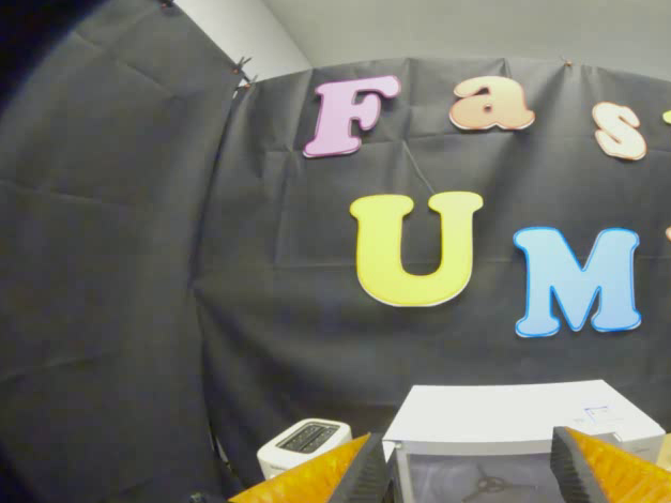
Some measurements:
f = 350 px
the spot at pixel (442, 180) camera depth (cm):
88
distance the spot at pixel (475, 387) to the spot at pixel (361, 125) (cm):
89
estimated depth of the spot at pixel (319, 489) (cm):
9
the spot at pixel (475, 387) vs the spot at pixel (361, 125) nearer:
spot at pixel (475, 387)
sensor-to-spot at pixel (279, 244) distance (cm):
97
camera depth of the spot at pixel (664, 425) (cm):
49
